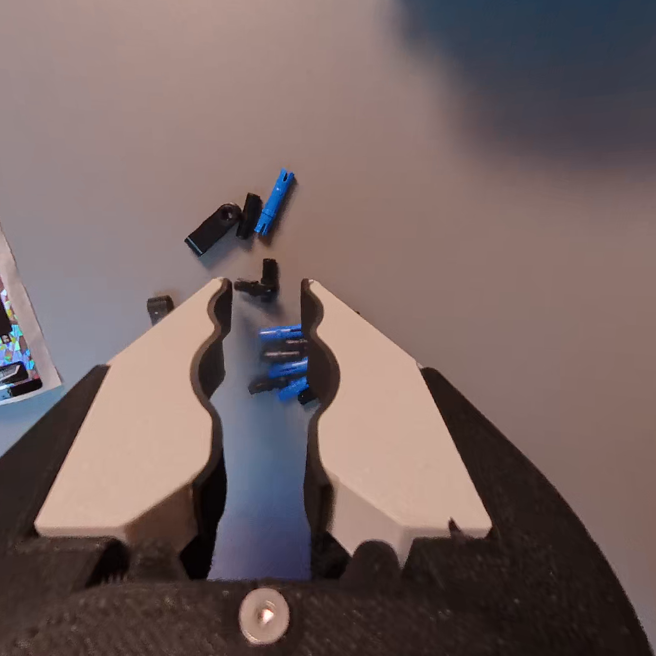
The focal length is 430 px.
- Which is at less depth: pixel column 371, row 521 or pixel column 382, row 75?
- Pixel column 371, row 521.
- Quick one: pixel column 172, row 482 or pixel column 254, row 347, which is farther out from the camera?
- Pixel column 254, row 347.
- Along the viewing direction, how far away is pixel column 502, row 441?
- 83mm.
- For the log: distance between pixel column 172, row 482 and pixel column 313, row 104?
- 129mm.
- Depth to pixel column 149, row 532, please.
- 61mm.
